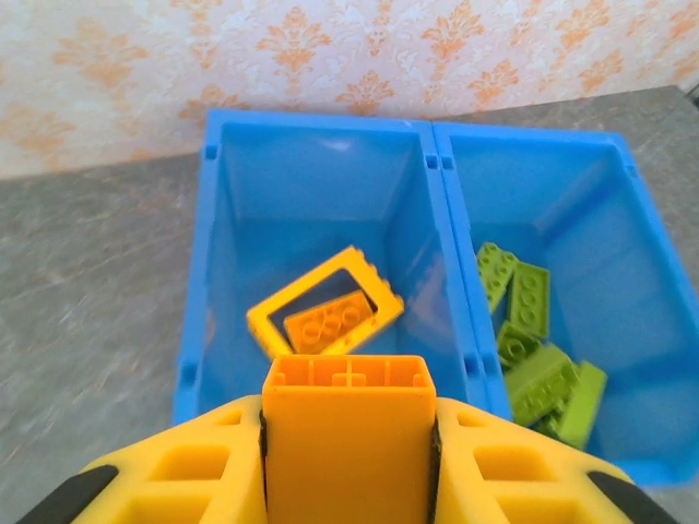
**Question:** Determine the physical width of the orange lego located at x=314, y=328. Measure in m.
**Answer:** 0.028

**Question:** Okay, and how long is the orange lego located at x=314, y=328 in m?
**Answer:** 0.063

**Question:** Which one is closer up, the orange lego located at x=314, y=328 or the translucent blue plastic bin located at x=559, y=197?
**Answer:** orange lego

**Question:** distance the lime green brick located at x=542, y=381 and the translucent blue plastic bin located at x=559, y=197
Measure in m.
**Answer:** 0.163

